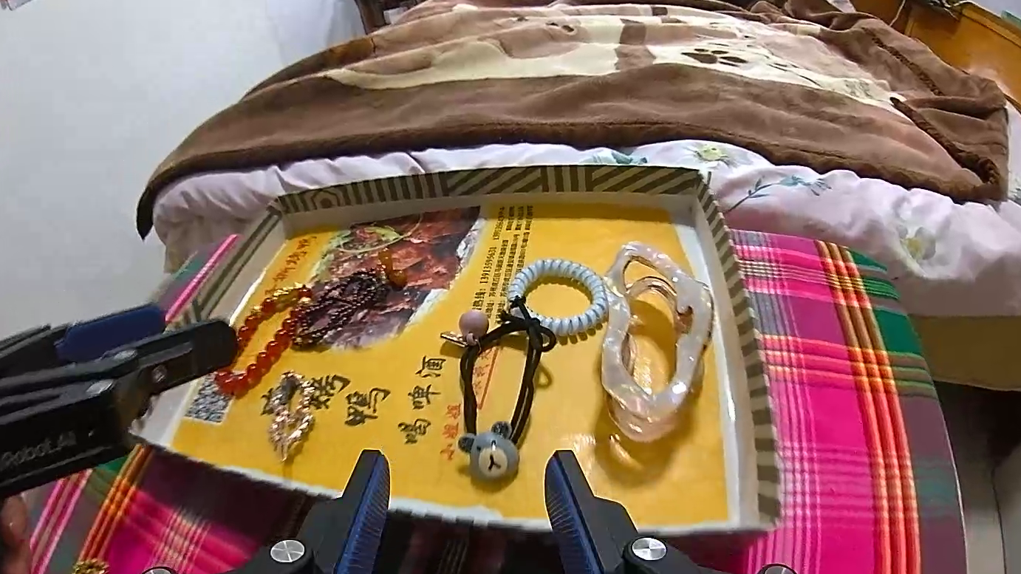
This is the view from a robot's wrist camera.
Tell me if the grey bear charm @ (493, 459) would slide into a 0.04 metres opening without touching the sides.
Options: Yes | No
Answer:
Yes
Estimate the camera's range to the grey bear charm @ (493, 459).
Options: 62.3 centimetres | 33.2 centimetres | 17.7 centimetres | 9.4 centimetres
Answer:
17.7 centimetres
